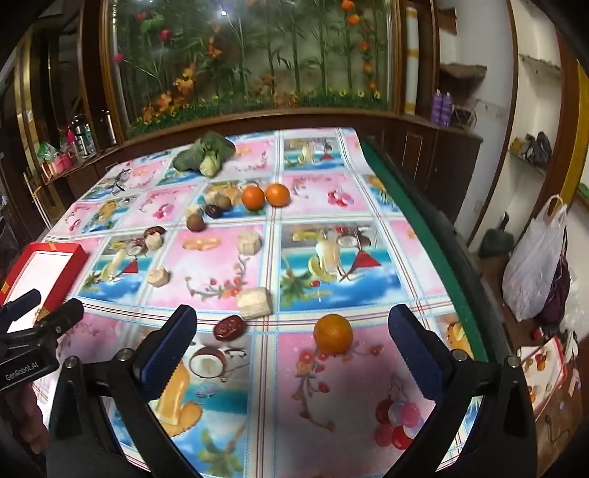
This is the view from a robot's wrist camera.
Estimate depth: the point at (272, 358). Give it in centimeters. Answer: 15
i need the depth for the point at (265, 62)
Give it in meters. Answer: 0.92
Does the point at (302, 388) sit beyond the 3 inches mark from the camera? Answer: yes
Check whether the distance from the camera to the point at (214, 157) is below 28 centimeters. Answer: no
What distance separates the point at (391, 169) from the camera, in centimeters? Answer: 39
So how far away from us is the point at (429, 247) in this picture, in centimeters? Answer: 23
